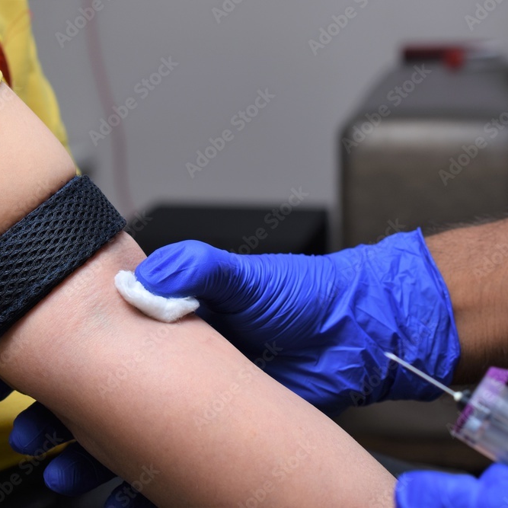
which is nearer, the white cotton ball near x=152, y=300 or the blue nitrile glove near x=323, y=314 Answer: That's the white cotton ball.
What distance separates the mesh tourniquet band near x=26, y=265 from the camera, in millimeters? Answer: I'd say 418 mm.
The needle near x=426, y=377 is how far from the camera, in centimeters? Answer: I'd say 41.3 cm.
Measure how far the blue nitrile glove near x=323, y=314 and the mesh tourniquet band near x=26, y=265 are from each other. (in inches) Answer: Estimated: 6.1 in.
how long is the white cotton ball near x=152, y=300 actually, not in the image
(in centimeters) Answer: Maybe 3.3 cm.
